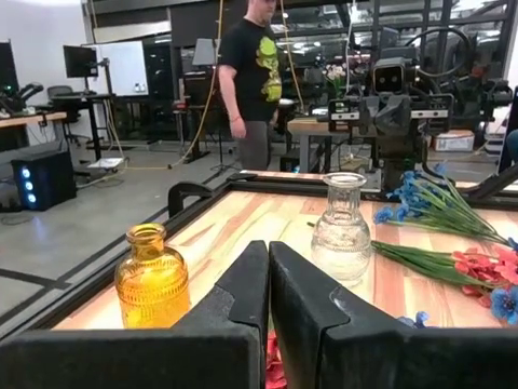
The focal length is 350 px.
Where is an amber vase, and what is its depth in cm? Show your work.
Pixel: (152, 273)
Endpoints: (116, 278), (187, 273)
Size in pixels = √((187 − 116)² + (278 − 273)²) = 71 px
True size ≈ 6.1 cm
Depth = focal length × true size ÷ size in pixels = 350 × 6.1 ÷ 71 = 30.1 cm
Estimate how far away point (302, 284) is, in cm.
7.5
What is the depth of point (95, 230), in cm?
275.2
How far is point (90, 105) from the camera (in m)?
4.112
